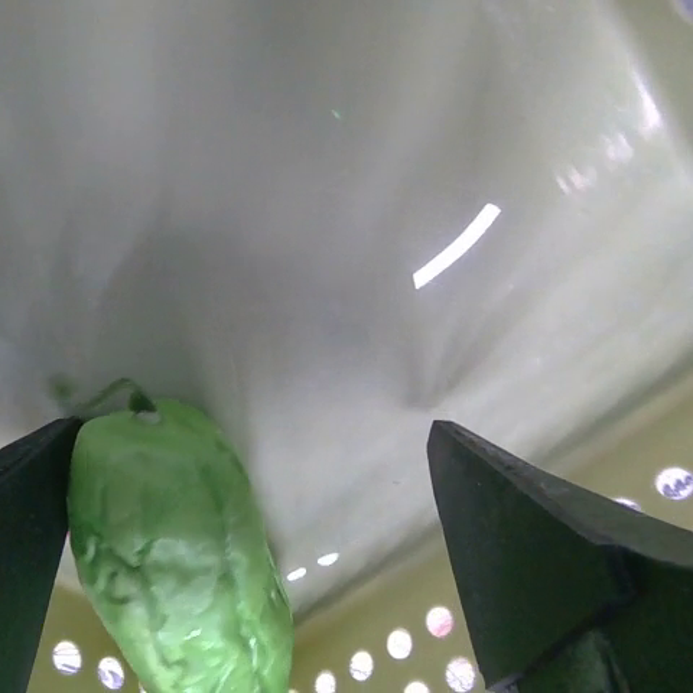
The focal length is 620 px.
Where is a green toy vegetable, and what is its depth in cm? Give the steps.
Position in the image: (176, 569)
Endpoints: (80, 574), (260, 518)
Size in pixels = sqrt((260 - 80)**2 + (574 - 518)**2) = 189 px
Actual size ~ 4.0 cm
Depth = focal length * actual size / size in pixels = 620 * 4.0 / 189 = 13.1 cm
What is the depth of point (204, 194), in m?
0.118
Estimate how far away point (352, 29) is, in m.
0.104
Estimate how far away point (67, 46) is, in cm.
10.1
